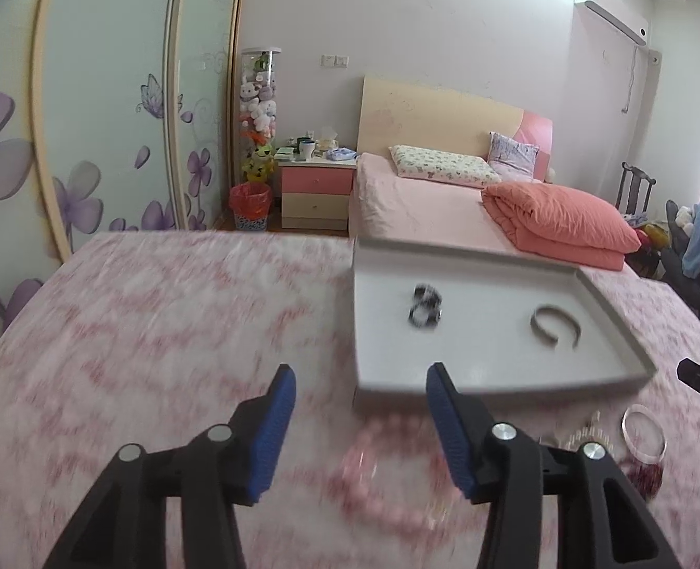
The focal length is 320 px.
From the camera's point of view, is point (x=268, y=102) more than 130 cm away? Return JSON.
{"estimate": true}
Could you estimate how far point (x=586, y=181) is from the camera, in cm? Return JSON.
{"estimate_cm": 219.7}
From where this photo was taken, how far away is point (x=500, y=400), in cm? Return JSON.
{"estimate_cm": 20.4}
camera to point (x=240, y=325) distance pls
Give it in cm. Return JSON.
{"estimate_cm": 27.6}
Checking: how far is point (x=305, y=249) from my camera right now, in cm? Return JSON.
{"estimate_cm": 39.5}
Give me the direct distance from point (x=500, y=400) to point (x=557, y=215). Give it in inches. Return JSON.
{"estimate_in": 45.8}
